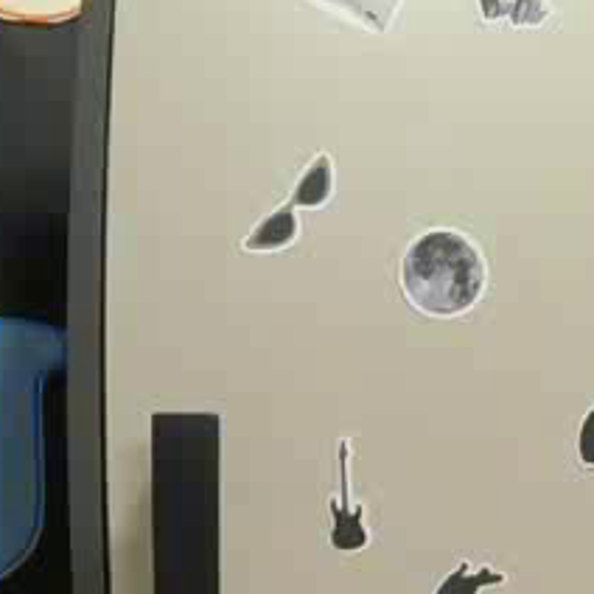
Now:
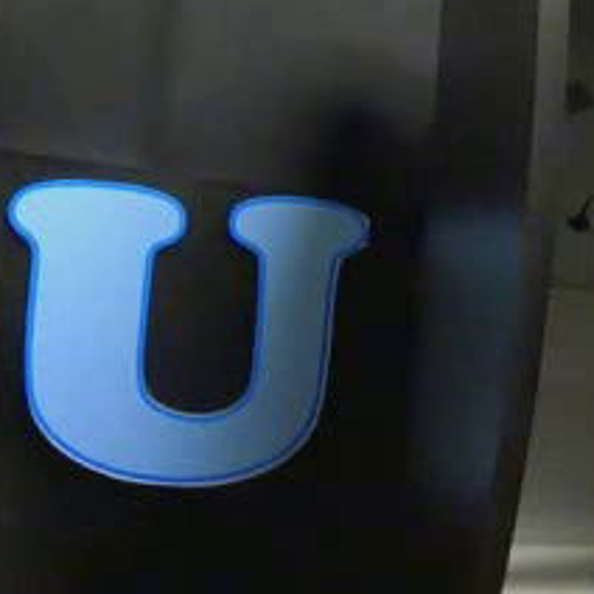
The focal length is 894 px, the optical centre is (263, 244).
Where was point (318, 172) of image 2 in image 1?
[14, 293]
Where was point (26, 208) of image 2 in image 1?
out of view
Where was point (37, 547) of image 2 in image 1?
out of view
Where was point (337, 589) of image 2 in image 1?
out of view
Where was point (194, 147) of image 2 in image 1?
out of view
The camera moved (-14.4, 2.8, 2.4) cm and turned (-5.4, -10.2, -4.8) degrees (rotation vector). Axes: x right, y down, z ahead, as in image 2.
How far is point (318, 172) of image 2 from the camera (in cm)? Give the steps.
In image 1: (14, 293)
Lens distortion: too large to triangulate
Estimated depth ≈ 84.7 cm
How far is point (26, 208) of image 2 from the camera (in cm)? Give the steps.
In image 1: out of view, so can't triangulate
Estimated depth ≈ 81.4 cm
